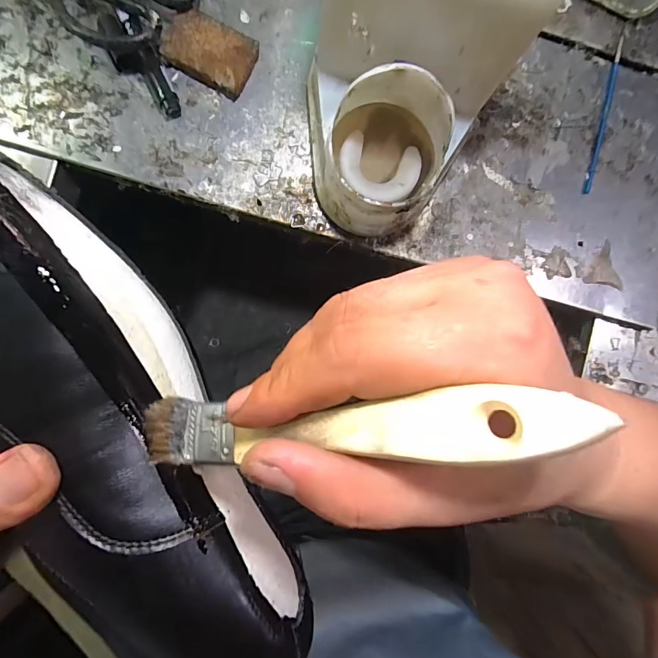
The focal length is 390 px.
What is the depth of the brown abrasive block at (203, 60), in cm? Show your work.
Edge pixels: (163, 27), (251, 74)
Actual size ≈ 8.4 cm
Size in the image = sqrt((251 - 163)^2 + (74 - 27)^2) = 100 px
Distance = focal length * actual size / size in the image = 390 * 8.4 / 100 = 32.8 cm
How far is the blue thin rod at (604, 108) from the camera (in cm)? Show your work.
Edge pixels: (626, 24), (586, 193)
Actual size ≈ 16.4 cm
Size in the image = sqrt((626 - 586)^2 + (193 - 24)^2) = 174 px
Distance = focal length * actual size / size in the image = 390 * 16.4 / 174 = 36.8 cm
